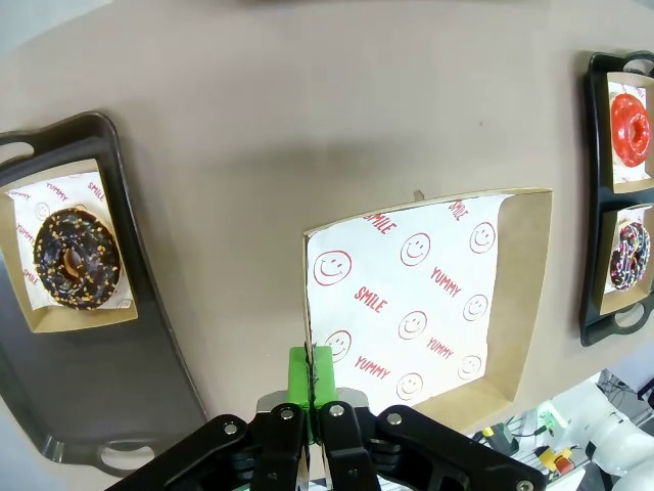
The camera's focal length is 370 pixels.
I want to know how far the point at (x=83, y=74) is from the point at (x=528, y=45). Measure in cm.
It comes to 44.7cm.

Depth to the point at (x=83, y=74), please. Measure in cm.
That's 26.0cm.

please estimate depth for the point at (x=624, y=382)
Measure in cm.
I'd estimate 152.4cm.

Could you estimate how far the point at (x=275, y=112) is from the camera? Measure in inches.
Maybe 11.9in.

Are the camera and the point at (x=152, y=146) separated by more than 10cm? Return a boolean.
true

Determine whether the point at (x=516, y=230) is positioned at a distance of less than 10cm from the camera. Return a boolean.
false

